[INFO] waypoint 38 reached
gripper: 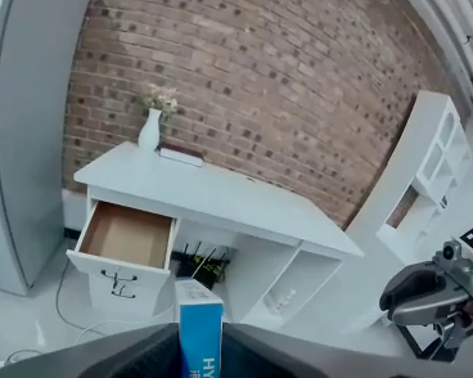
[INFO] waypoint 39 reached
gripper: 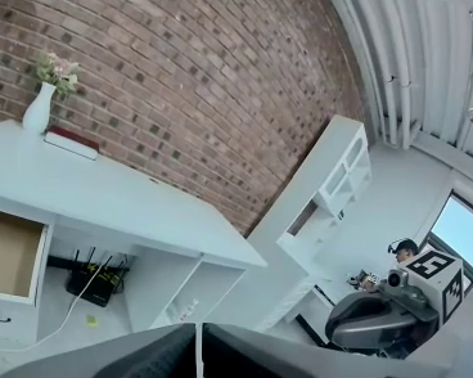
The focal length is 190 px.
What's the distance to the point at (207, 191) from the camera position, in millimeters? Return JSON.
{"result_mm": 1382}
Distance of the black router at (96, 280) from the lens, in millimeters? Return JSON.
{"result_mm": 923}
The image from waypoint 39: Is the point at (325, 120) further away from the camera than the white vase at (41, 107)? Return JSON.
{"result": true}
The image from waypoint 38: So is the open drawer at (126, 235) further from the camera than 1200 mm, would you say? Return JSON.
{"result": false}
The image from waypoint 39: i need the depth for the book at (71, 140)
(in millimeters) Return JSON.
{"result_mm": 635}
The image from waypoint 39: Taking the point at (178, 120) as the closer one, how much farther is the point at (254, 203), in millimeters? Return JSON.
{"result_mm": 695}
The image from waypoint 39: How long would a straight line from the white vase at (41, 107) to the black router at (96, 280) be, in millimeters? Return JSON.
{"result_mm": 1013}
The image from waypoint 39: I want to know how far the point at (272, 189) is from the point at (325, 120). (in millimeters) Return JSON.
{"result_mm": 854}
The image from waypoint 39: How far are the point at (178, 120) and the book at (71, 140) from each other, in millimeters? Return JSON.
{"result_mm": 568}
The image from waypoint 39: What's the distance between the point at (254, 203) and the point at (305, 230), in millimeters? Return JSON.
{"result_mm": 1015}
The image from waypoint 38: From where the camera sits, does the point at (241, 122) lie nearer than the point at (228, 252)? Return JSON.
{"result": true}
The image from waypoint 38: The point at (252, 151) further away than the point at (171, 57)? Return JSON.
{"result": true}
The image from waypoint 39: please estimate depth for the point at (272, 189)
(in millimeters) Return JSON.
{"result_mm": 1819}
